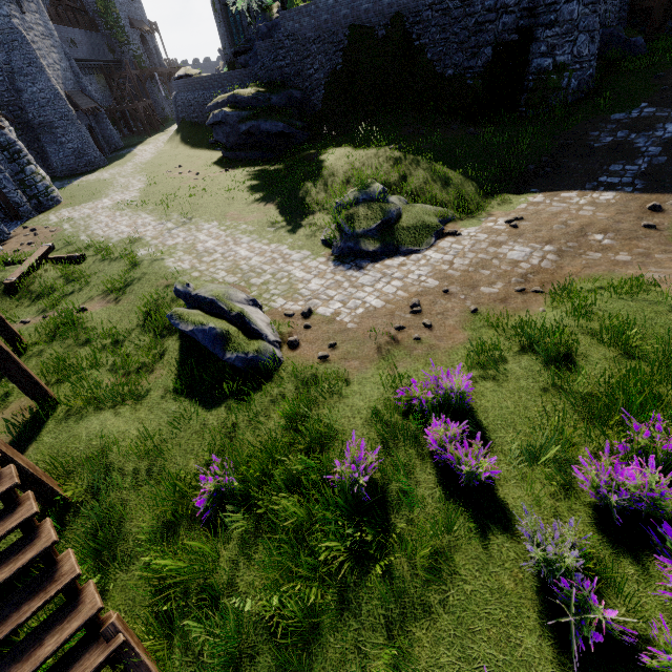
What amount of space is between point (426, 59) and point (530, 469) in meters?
20.2

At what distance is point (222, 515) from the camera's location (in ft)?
14.2

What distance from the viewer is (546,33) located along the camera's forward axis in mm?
13172

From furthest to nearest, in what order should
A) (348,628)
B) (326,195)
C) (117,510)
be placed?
1. (326,195)
2. (117,510)
3. (348,628)

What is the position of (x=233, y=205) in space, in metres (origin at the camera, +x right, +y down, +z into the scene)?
(-4.77, -6.09, 15.65)

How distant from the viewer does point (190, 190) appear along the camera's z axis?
18.7 meters

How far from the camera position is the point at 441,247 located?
9.83 metres

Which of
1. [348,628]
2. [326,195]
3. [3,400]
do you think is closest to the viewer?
[348,628]

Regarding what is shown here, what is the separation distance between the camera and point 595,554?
10.5 ft

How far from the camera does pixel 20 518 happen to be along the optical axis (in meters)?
3.43

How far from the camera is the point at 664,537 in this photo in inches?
123

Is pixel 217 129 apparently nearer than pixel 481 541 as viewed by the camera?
No

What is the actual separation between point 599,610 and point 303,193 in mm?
15224

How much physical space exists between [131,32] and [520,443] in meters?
65.0

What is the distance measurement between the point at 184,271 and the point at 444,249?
315 inches

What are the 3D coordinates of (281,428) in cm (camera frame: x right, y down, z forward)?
(-85, 145, 525)

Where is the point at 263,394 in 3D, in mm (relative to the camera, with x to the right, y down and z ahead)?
(-1353, 1081, 6230)

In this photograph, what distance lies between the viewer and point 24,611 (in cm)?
314

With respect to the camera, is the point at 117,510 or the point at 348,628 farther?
the point at 117,510

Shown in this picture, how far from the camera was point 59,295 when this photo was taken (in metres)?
10.5

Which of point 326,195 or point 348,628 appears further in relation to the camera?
point 326,195

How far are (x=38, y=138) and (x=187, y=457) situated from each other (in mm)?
34890

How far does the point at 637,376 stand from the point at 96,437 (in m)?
7.83
